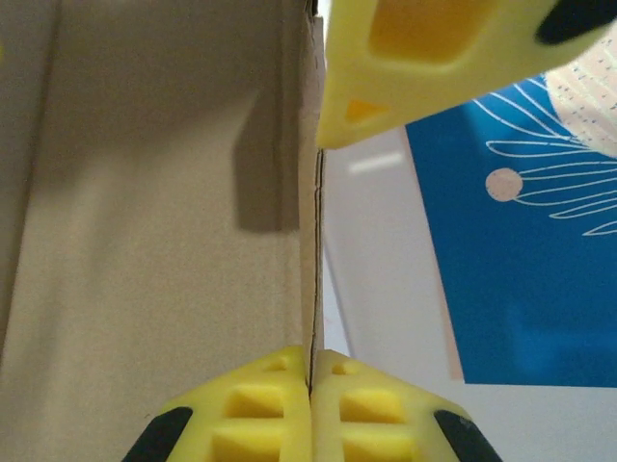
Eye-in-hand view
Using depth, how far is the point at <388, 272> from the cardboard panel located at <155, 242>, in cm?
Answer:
The point at <388, 272> and the cardboard panel located at <155, 242> sit about 37.5 centimeters from each other.
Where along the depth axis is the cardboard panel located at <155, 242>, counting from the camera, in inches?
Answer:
The cardboard panel located at <155, 242> lies at roughly 6.1 inches from the camera.
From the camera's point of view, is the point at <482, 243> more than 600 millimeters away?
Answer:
no
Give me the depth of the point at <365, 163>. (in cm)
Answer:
The point at <365, 163> is at a depth of 48.2 centimeters.
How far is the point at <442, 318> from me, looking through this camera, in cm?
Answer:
Looking through the camera, the point at <442, 318> is about 46.2 centimeters away.
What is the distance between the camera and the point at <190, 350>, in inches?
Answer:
The point at <190, 350> lies at roughly 5.6 inches from the camera.
